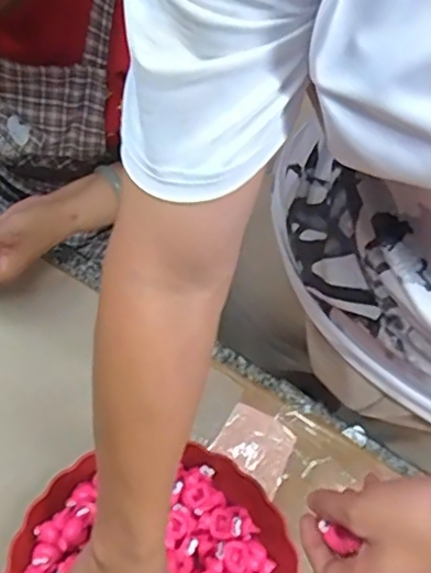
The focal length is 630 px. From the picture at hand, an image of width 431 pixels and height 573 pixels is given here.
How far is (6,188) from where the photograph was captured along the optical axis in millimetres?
768

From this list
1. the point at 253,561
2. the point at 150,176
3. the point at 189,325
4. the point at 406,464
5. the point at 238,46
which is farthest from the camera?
the point at 406,464

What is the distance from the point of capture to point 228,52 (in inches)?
9.93

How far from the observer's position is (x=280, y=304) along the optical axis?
2.126ft

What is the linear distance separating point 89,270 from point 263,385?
21.7 centimetres

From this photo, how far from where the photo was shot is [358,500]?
16.84 inches

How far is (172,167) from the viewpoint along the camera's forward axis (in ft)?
0.95

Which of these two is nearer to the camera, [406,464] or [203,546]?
[203,546]

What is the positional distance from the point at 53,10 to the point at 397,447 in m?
0.51

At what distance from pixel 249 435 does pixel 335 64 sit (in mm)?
460

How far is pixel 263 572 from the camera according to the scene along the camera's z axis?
57.6 cm

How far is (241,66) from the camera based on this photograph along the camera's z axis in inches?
10.11

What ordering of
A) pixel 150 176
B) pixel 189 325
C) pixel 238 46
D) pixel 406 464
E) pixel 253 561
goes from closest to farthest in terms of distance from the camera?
pixel 238 46
pixel 150 176
pixel 189 325
pixel 253 561
pixel 406 464

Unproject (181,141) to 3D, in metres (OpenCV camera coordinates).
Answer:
(-0.015, -0.066, 0.280)

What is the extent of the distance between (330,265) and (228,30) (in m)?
0.25

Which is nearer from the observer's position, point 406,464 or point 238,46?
point 238,46

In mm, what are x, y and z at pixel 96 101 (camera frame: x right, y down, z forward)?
(-115, -178, 584)

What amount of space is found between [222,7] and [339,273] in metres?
0.26

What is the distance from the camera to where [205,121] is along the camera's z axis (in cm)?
27.2

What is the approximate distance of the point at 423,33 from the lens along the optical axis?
22.6 centimetres

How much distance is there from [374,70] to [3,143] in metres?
0.51

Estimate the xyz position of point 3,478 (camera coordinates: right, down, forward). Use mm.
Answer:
(-206, 184, 612)

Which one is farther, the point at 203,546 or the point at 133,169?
the point at 203,546
